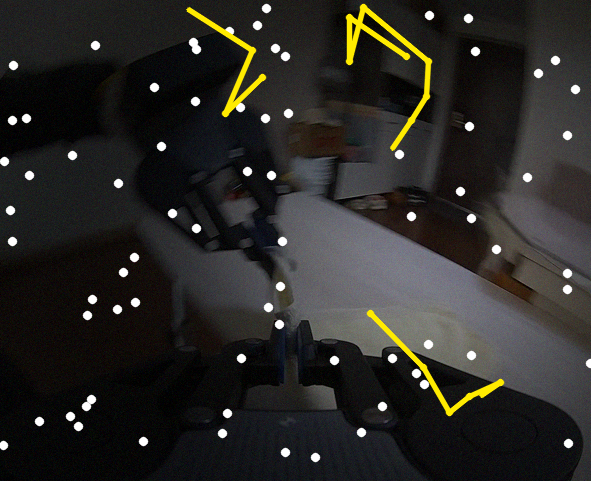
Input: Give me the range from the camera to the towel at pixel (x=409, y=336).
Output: ~248 mm
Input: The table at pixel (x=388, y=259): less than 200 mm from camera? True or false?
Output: False
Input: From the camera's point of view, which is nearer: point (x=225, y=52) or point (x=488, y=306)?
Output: Point (x=225, y=52)
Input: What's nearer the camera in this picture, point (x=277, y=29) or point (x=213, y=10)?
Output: Point (x=213, y=10)
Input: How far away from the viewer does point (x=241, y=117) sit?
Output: ~200 mm
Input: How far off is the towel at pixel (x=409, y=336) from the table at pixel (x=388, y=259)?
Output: ~191 mm
